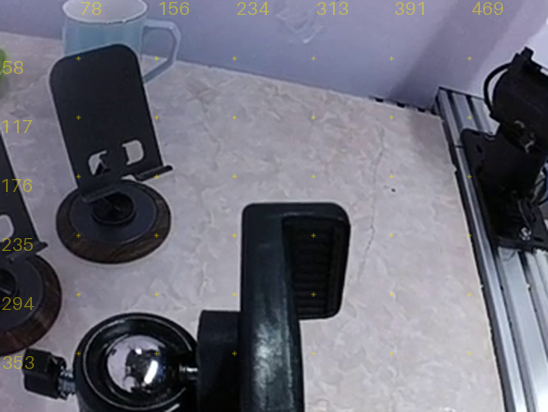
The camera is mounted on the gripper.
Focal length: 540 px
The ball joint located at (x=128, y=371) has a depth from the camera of 4.5 inches.
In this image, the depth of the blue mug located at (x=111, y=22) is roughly 17.7 inches.
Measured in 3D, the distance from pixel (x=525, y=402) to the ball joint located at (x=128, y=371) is 13.3 inches.
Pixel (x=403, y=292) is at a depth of 16.3 inches.
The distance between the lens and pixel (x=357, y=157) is 21.7 inches.
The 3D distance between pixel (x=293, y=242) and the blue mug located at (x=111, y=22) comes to 15.8 inches.
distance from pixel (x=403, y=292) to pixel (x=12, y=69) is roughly 19.8 inches
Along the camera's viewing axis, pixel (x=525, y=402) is 13.7 inches out.
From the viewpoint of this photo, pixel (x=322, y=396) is 13.1 inches away.
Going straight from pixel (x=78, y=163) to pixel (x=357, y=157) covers 11.7 inches.
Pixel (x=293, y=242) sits 4.7 inches from the camera.
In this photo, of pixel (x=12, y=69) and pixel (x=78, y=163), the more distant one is pixel (x=12, y=69).
